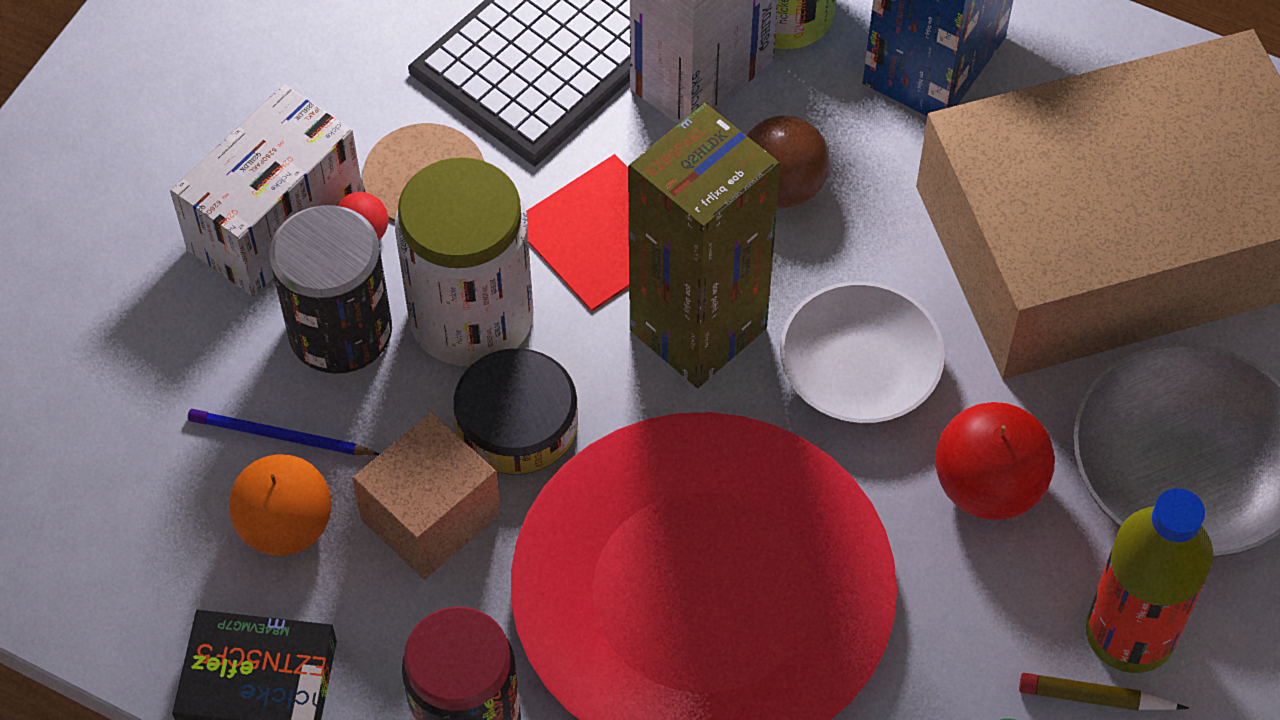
* **distance camera to the pencil at (278, 433):** 173 centimeters
* **the can at (331, 288) depth value:** 167 centimeters
* **the spot at pixel (704, 261) distance from viewpoint:** 162 centimeters
* **depth at the bowl at (862, 352):** 177 centimeters
* **depth to the jar at (464, 260):** 165 centimeters
* **the spot at pixel (917, 432) depth estimate:** 174 centimeters
* **depth to the spot at pixel (407, 39):** 191 centimeters
* **the spot at pixel (936, 501) depth:** 171 centimeters
